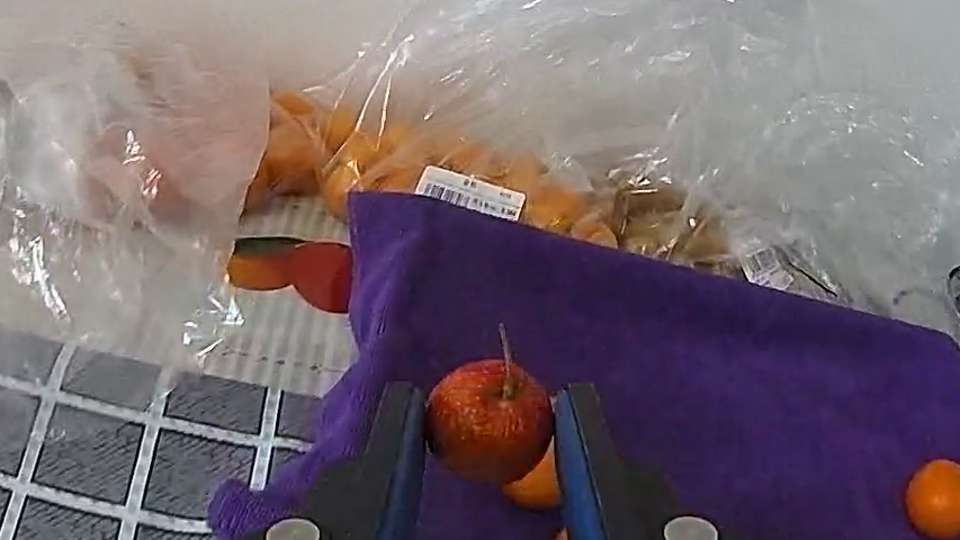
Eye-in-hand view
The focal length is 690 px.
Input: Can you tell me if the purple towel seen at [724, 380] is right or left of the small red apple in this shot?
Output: right
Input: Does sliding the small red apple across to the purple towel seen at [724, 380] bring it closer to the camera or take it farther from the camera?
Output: farther
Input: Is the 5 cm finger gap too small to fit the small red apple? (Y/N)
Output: N.
